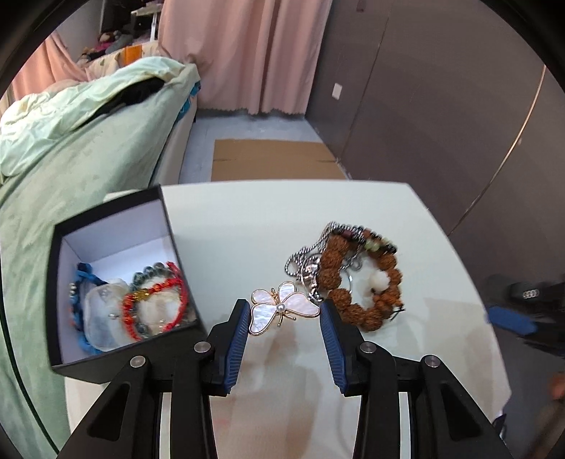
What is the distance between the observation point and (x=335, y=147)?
1.21 metres

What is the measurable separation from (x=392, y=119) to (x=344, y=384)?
0.94 m

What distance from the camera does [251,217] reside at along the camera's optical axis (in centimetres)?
22.1

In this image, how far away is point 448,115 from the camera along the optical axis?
0.48 m

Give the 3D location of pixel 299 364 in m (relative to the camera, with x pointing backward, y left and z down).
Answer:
(-0.136, -0.012, 0.095)

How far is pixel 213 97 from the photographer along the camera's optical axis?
1284 mm

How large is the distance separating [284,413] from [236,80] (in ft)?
5.31

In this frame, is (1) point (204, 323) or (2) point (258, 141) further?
(2) point (258, 141)

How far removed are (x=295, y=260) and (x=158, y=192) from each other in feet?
0.42

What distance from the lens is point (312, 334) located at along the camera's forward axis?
15.3cm

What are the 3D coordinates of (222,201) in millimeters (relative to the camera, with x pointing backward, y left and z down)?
(-231, 63, -31)

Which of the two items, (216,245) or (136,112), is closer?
(216,245)

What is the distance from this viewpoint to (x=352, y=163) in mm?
1063

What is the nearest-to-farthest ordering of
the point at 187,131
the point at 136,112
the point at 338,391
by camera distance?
the point at 338,391 → the point at 136,112 → the point at 187,131

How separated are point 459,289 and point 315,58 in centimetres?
159.5

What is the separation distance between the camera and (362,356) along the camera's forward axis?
2.74 inches

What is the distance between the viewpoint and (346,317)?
0.507ft

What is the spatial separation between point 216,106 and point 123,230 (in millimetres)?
1523

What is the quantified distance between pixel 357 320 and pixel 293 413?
0.08 m

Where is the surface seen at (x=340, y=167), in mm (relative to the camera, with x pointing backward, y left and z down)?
(-1167, -319, -344)

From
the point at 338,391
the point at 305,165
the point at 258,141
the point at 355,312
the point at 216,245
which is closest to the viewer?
the point at 338,391

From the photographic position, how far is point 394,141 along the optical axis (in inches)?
29.57
